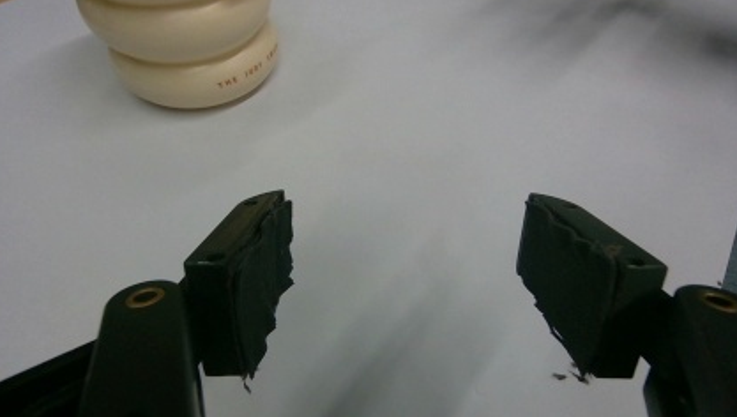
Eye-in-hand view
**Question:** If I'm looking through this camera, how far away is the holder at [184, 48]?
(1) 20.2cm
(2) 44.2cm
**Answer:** 1

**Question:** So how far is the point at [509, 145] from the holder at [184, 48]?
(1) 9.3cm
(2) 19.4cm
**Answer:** 2

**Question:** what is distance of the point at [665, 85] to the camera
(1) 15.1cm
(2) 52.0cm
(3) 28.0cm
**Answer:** 3

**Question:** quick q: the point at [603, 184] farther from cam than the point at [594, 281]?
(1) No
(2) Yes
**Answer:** 2

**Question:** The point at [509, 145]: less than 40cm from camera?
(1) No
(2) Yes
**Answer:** 2

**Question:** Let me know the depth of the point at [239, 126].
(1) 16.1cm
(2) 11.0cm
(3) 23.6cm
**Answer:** 3

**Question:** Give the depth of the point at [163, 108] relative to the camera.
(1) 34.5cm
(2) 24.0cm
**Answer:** 2

